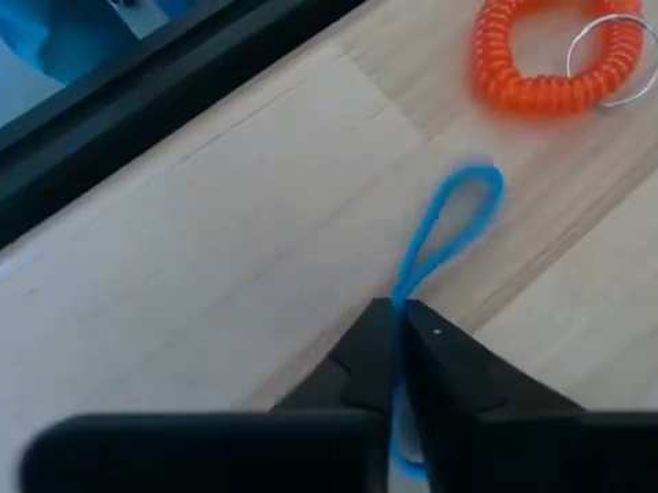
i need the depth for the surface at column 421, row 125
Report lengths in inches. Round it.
4 in.
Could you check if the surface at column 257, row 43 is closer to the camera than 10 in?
Yes.
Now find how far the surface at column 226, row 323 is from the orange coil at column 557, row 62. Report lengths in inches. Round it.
4 in.
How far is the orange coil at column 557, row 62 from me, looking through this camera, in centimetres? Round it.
11 cm.
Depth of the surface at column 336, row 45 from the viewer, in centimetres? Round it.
12 cm.
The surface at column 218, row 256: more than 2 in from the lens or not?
Yes.
